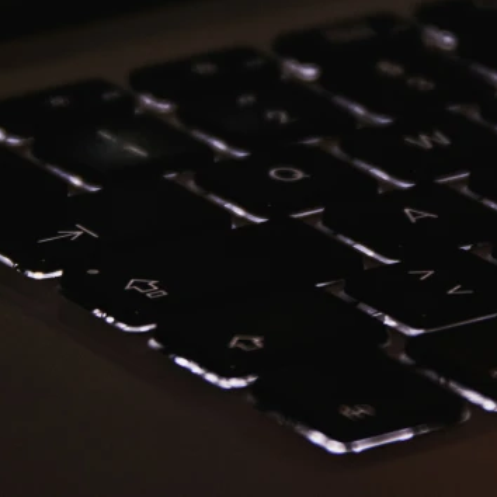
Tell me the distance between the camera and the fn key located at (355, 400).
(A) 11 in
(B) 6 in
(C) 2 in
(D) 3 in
A
